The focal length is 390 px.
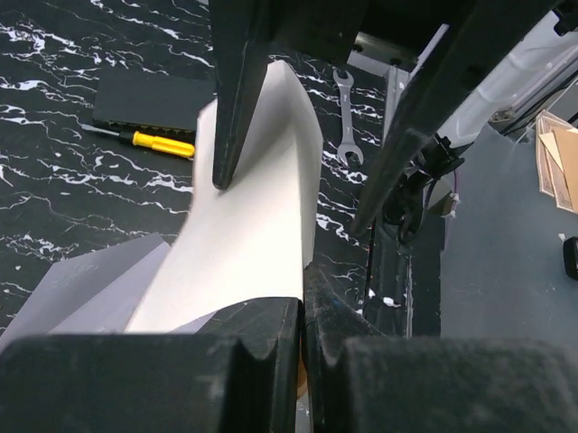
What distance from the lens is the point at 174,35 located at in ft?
2.23

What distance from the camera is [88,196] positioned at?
0.50 meters

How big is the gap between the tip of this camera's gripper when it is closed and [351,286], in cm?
41.8

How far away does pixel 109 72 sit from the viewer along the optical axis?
56.9 cm

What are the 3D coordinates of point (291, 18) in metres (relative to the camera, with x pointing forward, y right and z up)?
(0.171, 0.001, 0.087)

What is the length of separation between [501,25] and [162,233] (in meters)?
0.46

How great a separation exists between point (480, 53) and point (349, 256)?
46.2 centimetres

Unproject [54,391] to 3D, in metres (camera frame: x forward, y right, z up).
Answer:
(0.031, -0.019, -0.014)

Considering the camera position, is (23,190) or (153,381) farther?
(23,190)

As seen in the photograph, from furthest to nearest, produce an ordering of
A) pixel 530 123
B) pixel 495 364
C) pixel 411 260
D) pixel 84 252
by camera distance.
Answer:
pixel 530 123
pixel 411 260
pixel 84 252
pixel 495 364

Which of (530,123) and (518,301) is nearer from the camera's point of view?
(518,301)

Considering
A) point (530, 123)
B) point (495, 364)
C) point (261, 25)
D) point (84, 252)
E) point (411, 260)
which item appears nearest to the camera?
point (495, 364)

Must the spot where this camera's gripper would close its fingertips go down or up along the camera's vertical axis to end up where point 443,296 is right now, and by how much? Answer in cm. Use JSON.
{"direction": "down", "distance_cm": 10.4}

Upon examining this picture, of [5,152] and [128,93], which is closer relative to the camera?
[5,152]

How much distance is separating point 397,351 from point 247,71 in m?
0.13

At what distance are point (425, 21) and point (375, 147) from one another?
54.7 centimetres

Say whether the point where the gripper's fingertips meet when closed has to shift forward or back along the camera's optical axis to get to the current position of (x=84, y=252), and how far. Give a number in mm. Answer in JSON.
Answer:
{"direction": "forward", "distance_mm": 319}

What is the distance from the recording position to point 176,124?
0.56 m

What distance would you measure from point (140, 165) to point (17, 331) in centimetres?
24.4

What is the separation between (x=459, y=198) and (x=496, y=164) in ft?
0.51

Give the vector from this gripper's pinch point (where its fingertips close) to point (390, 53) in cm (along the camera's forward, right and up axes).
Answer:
(3.5, 4.4, 9.7)

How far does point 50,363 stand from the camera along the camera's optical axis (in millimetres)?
33

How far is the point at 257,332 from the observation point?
0.08 m

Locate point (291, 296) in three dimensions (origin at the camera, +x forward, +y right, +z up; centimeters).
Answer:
(10.4, 0.1, -2.1)

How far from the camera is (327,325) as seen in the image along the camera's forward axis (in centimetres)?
8.3

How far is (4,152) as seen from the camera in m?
0.50

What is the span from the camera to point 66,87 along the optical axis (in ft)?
1.86
